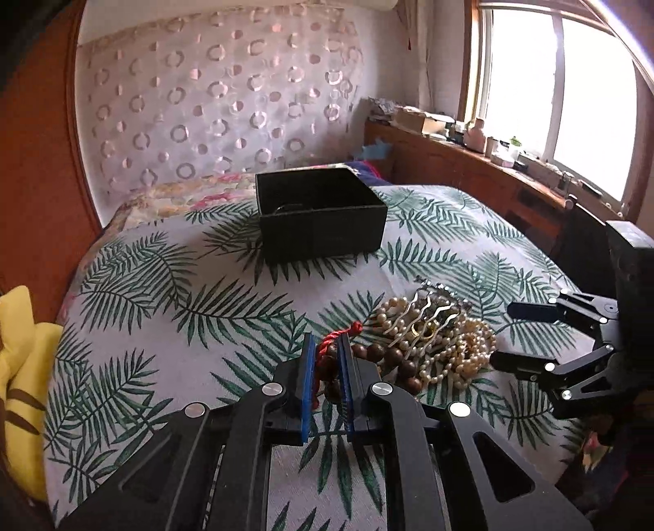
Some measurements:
The depth of the surface at (239, 69) is 1302 millimeters.
The range from the camera to the surface at (226, 277) is 236 millimeters.
For the surface at (365, 453) versus the surface at (175, 136), closer to the camera is the surface at (365, 453).
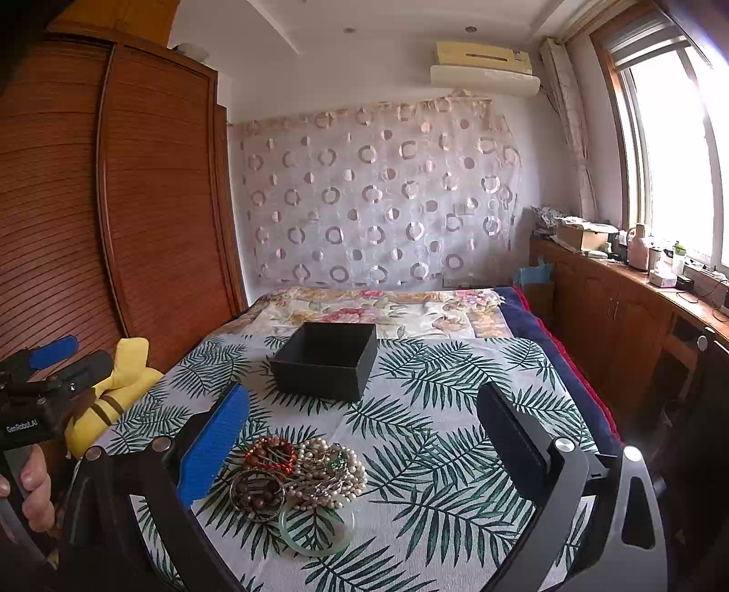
The depth of the surface at (299, 360) is 444 millimeters.
The range from the camera to the surface at (458, 233) is 2027 millimeters.
For the surface at (391, 430) versus the surface at (315, 311), closer to the camera is the surface at (391, 430).
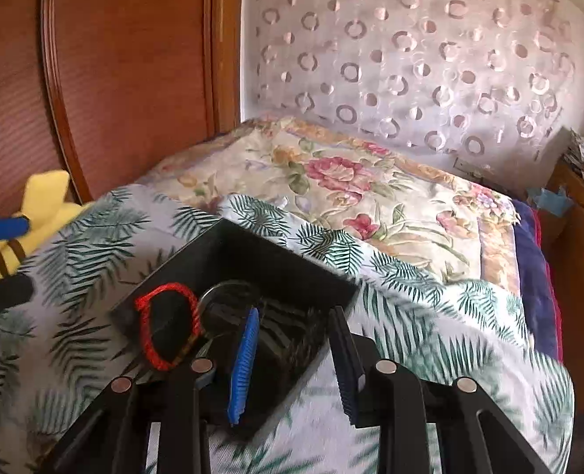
The depth of the surface at (321, 14) is 1375 millimeters.
The range from the camera to the surface at (145, 300) is 172 millimeters.
For the surface at (272, 193) versus the surface at (79, 280), closer to the camera is the surface at (79, 280).
